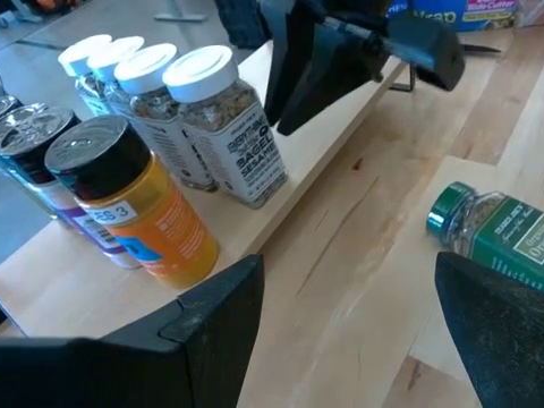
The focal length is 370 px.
**How much must you move, and which ways, to put your fingers on the black lid @ (98, 154)?
a) right: 110 mm; down: 20 mm; forward: 71 mm
b) left: 110 mm; up: 20 mm; forward: 71 mm
c) left: 110 mm; down: 20 mm; forward: 71 mm
d) right: 110 mm; up: 20 mm; forward: 71 mm**
b)

**How much must you move, and which ways, to put your fingers on the pale-lidded spice jar @ (221, 109)?
a) right: 67 mm; up: 35 mm; forward: 135 mm
b) left: 67 mm; up: 35 mm; forward: 135 mm
c) left: 67 mm; down: 35 mm; forward: 135 mm
d) right: 67 mm; down: 35 mm; forward: 135 mm**
b)

**How much must you move, and which ways, to put your fingers on the white-lidded spice jar @ (75, 56)?
a) left: 194 mm; up: 69 mm; forward: 206 mm
b) left: 194 mm; down: 69 mm; forward: 206 mm
c) right: 194 mm; down: 69 mm; forward: 206 mm
d) right: 194 mm; up: 69 mm; forward: 206 mm**
a)

**In this image, how far are the gripper's fingertips from the green-lidded jar @ (490, 227)?
a) 71 mm
b) 320 mm
c) 151 mm
d) 34 mm**
c)

